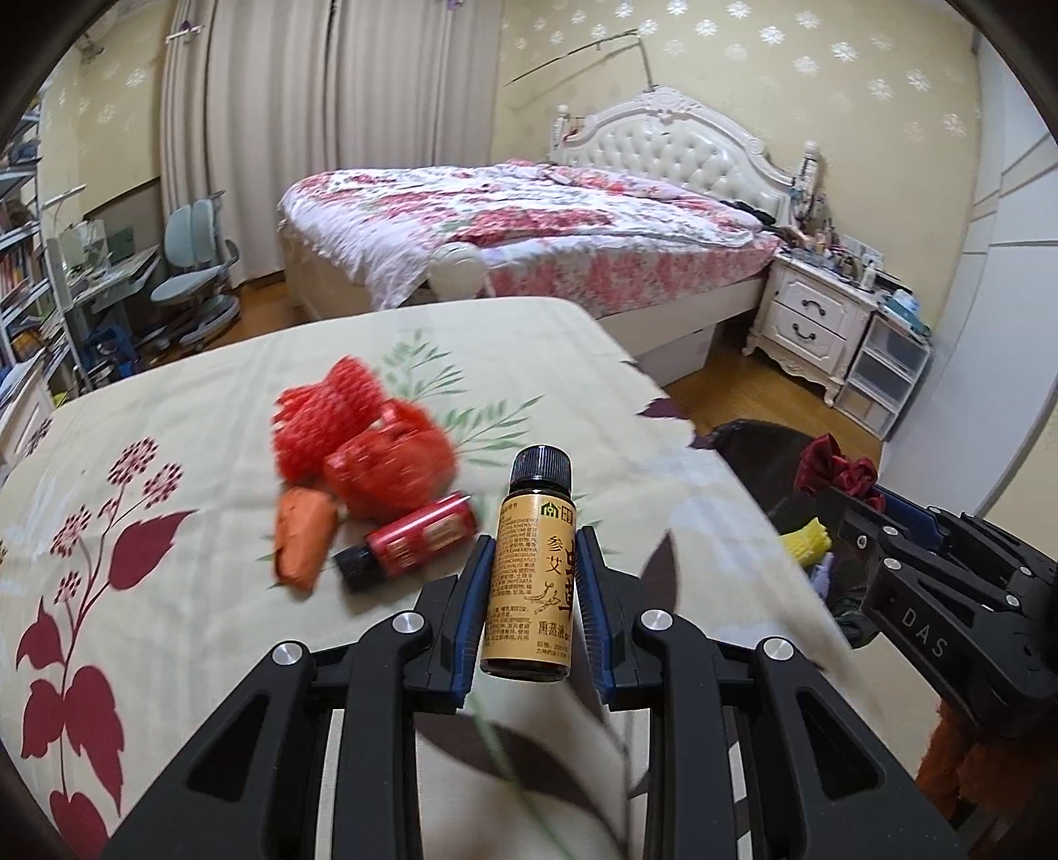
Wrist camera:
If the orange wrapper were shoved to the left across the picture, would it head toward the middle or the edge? the edge
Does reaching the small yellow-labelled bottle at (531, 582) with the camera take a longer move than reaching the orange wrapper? no
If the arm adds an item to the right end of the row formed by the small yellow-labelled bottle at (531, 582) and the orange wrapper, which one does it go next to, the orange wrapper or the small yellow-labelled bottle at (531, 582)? the small yellow-labelled bottle
